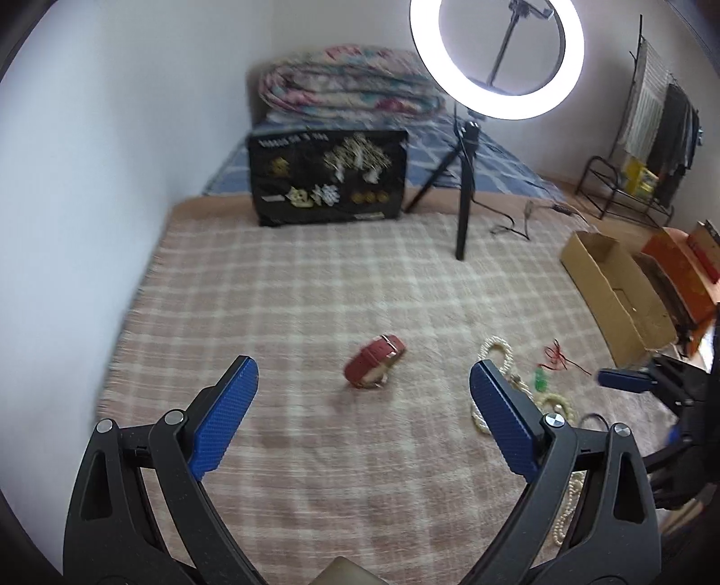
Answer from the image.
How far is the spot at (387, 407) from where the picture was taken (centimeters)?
Estimated at 24.0 centimeters.
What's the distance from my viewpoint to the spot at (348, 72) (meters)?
It's roughly 0.790 meters from the lens.
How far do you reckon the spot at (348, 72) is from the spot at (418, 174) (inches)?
Somewhere around 21.9 inches.
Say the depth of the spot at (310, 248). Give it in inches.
Roughly 15.2 inches from the viewpoint.
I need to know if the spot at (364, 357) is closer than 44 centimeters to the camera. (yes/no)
Yes.
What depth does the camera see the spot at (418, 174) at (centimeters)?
The camera is 62.9 centimeters from the spot at (418, 174).
